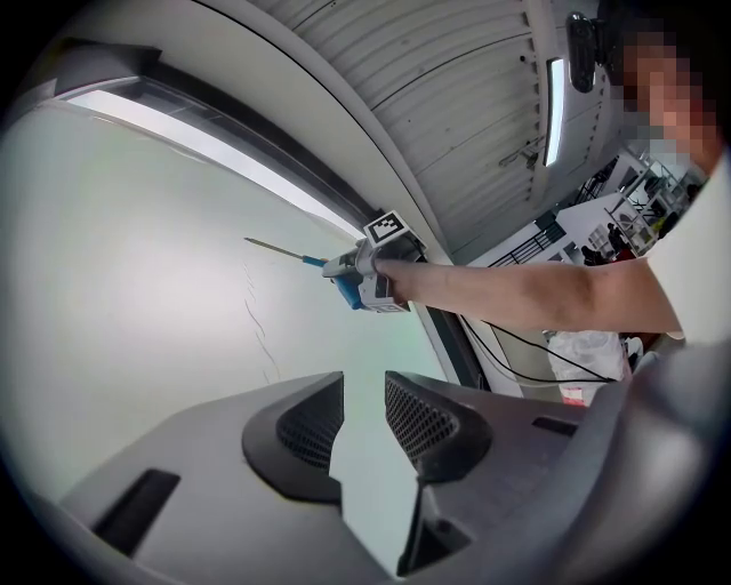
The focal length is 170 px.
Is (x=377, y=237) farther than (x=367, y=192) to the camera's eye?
No

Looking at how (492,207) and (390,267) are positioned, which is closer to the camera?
(390,267)

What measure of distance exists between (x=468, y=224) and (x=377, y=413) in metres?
2.810

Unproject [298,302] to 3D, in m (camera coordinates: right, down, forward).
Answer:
(-0.121, 0.024, 0.318)

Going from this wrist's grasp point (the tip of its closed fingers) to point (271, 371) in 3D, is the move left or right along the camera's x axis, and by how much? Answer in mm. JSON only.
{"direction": "left", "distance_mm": 132}

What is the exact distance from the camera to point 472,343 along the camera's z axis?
4.847 ft

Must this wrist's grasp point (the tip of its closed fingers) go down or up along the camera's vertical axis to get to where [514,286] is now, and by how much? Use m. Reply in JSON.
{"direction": "up", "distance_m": 0.058}

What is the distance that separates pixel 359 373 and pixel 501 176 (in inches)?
105.24

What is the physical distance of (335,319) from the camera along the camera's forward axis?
0.373 m

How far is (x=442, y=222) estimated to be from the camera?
2093 mm

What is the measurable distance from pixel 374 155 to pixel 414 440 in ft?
4.085

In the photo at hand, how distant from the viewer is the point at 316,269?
0.419 m

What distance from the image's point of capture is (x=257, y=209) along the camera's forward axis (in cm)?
35.1

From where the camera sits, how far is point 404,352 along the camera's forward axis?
0.548 meters

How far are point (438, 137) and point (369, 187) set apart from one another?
2.653 ft

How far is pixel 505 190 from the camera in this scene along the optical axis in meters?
1.801

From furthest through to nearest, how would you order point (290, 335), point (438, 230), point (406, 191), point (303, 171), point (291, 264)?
point (438, 230) → point (406, 191) → point (303, 171) → point (291, 264) → point (290, 335)

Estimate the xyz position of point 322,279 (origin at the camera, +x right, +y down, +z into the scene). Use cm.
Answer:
(-9.6, -2.5, 41.6)

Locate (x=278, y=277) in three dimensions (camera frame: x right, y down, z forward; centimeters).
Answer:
(-15.8, -2.3, 30.7)

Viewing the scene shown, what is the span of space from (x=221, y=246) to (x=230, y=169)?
273 mm

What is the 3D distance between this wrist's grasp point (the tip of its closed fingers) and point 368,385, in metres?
0.273

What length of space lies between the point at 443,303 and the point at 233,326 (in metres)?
0.296

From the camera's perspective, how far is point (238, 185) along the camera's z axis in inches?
13.00

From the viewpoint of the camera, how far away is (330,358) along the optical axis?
0.998 feet

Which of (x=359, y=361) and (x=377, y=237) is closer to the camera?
(x=377, y=237)

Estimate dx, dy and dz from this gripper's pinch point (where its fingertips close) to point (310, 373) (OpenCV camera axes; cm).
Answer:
(-9.1, 8.0, 14.4)

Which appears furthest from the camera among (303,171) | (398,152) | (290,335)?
(398,152)
